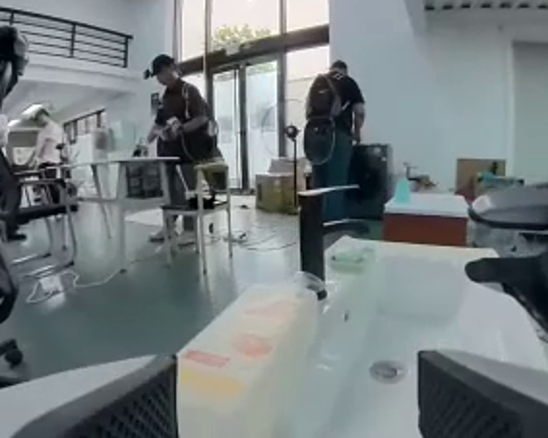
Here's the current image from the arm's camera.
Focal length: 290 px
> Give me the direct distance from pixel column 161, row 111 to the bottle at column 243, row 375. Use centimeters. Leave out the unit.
249.9
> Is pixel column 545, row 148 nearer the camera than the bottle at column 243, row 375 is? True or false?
False.
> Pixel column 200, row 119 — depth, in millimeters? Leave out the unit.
2225
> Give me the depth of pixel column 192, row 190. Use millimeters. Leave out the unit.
2005
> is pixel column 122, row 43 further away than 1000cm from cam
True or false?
False.
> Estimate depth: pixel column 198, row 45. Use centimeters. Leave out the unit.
535.7
